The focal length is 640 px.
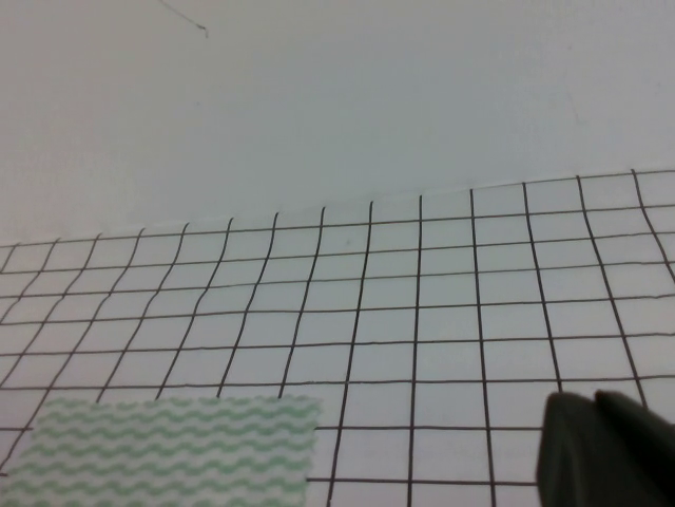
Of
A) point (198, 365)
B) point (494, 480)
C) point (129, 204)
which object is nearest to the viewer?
point (494, 480)

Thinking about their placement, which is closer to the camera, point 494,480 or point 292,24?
point 494,480

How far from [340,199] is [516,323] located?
0.262 metres

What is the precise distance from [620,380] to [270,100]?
398 mm

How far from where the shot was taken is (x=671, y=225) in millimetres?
561

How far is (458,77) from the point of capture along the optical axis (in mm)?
594

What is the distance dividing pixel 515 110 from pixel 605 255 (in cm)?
16.4

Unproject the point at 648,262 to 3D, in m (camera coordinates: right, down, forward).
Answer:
(0.255, -0.004, 0.527)

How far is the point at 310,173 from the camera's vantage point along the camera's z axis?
26.52 inches

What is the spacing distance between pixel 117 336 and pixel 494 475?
13.91 inches

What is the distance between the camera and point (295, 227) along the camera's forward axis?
0.672 m

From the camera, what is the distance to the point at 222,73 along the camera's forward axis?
613mm

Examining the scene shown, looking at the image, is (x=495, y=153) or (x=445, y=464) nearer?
(x=445, y=464)

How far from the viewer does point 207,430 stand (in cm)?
46.9

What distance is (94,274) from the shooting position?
2.208 ft

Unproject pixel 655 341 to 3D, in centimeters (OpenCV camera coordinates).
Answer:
(22.7, 5.3, 45.8)

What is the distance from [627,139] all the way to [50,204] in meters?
0.614

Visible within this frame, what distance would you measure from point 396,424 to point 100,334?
29.8cm

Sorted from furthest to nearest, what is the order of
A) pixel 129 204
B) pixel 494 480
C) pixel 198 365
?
pixel 129 204 → pixel 198 365 → pixel 494 480

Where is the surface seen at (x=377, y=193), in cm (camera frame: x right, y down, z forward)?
(4.4, -7.8, 68.1)

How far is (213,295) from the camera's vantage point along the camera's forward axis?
23.82 inches

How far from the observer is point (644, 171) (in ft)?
2.073

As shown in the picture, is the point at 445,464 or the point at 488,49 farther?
the point at 488,49
